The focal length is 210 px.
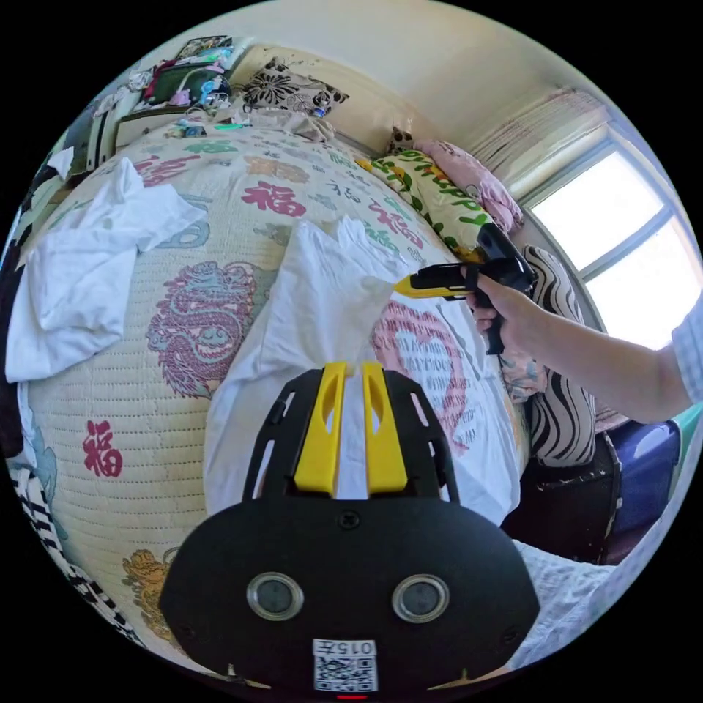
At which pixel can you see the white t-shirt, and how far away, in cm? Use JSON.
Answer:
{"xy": [322, 307], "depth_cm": 23.5}

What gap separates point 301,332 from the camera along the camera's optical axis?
0.708ft

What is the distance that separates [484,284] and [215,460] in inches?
12.09

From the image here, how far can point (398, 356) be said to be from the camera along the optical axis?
0.29 meters

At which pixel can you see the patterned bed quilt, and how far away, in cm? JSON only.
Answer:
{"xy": [212, 212], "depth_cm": 21.1}

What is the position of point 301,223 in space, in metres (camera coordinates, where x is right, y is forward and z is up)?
(-0.085, 0.274, 0.213)

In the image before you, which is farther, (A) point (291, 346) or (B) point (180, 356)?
(A) point (291, 346)

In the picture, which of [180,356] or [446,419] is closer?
[180,356]

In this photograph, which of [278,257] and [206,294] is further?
[278,257]

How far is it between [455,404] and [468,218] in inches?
37.15

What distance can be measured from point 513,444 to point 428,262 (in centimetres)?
55.2

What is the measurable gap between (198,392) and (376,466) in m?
0.16

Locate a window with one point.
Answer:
[622, 242]

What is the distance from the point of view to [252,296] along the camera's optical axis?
20.1 cm

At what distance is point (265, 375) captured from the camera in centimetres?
17.8

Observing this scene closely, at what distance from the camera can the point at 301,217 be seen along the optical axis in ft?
1.01

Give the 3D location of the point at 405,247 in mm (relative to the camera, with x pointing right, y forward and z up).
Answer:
(131, 485, 294)

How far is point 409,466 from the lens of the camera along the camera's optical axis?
2.56 inches

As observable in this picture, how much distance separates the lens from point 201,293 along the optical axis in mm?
169

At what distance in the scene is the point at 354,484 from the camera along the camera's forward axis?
18.1 cm
